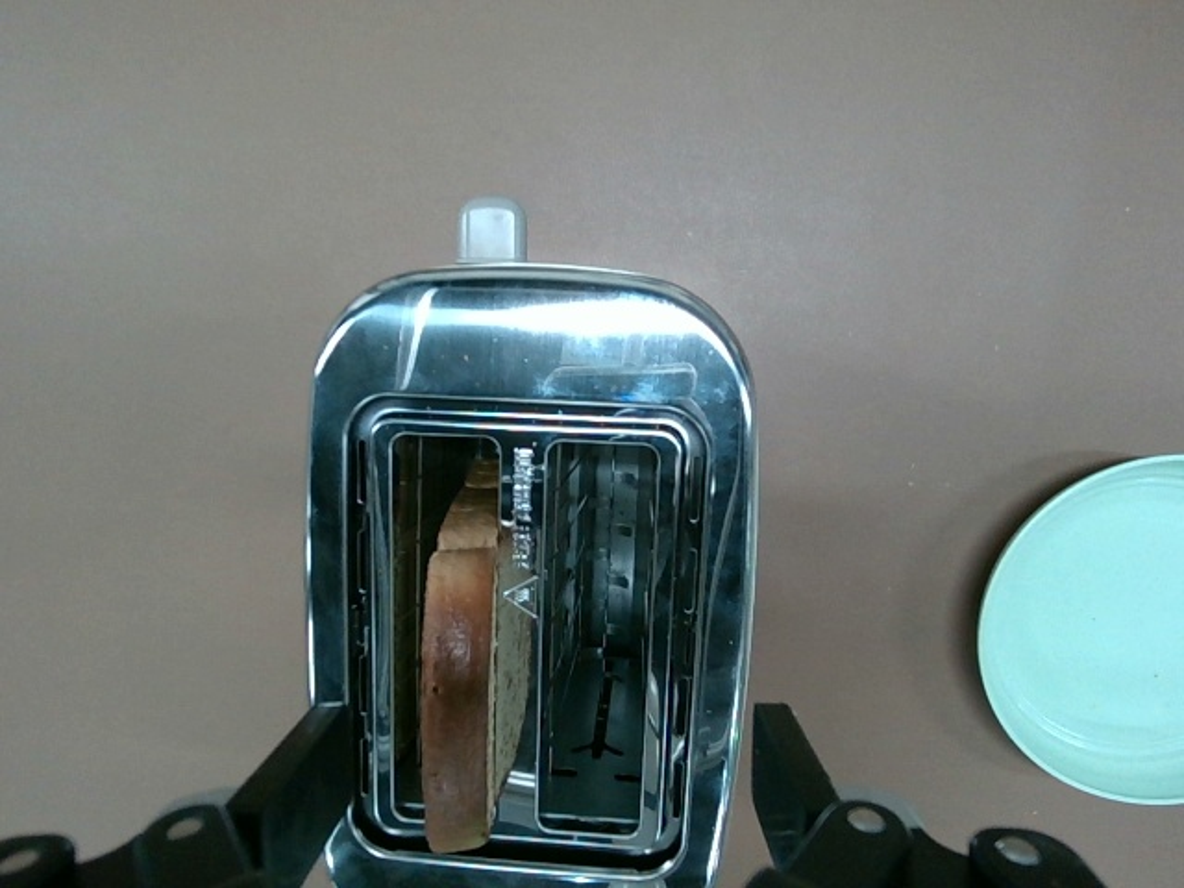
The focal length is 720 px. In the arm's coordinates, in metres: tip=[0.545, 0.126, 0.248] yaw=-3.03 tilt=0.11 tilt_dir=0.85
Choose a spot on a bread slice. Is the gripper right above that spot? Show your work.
Bread slice: pixel (474, 666)
Going straight down, the gripper lands at: (614, 489)
Offset right in the picture ≈ -0.029 m
Offset up in the picture ≈ -0.006 m
Picture right, in the arm's axes = (cos(yaw), sin(yaw)) = (cos(-3.03), sin(-3.03)) = (-0.994, -0.111)
Picture up, in the arm's axes = (-sin(yaw), cos(yaw)) = (0.111, -0.994)
Move = offset right × picture right + offset up × picture up = -0.029 × (-0.994, -0.111) + (-0.006) × (0.111, -0.994) = (0.028, 0.009) m
Target = tip + move = (0.545, 0.126) + (0.028, 0.009) = (0.573, 0.135) m
Distance to move = √(0.028² + 0.009²) = 0.029 m
Lined up (within 0.02 m)? 0.029 ≥ 0.02, so no
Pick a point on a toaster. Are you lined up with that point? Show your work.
Toaster: pixel (602, 387)
Going straight down, the gripper lands at: (614, 489)
Offset right in the picture ≈ 0.007 m
Offset up in the picture ≈ 0.072 m
Picture right, in the arm's axes = (cos(yaw), sin(yaw)) = (cos(-3.03), sin(-3.03)) = (-0.994, -0.111)
Picture up, in the arm's axes = (-sin(yaw), cos(yaw)) = (0.111, -0.994)
Move = offset right × picture right + offset up × picture up = 0.007 × (-0.994, -0.111) + 0.072 × (0.111, -0.994) = (0.001, -0.072) m
Target = tip + move = (0.545, 0.126) + (0.001, -0.072) = (0.546, 0.054) m
Distance to move = √(0.001² + (-0.072)²) = 0.072 m
Lined up (within 0.02 m)? 0.072 ≥ 0.02, so no
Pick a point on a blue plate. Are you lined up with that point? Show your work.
Blue plate: pixel (1083, 605)
Going straight down, the gripper lands at: (614, 489)
Offset right in the picture ≈ 0.266 m
Offset up in the picture ≈ -0.068 m
Picture right, in the arm's axes = (cos(yaw), sin(yaw)) = (cos(-3.03), sin(-3.03)) = (-0.994, -0.111)
Picture up, in the arm's axes = (-sin(yaw), cos(yaw)) = (0.111, -0.994)
Move = offset right × picture right + offset up × picture up = 0.266 × (-0.994, -0.111) + (-0.068) × (0.111, -0.994) = (-0.272, 0.038) m
Target = tip + move = (0.545, 0.126) + (-0.272, 0.038) = (0.273, 0.164) m
Distance to move = √((-0.272)² + 0.038²) = 0.275 m
Lined up (within 0.02 m)? 0.275 ≥ 0.02, so no
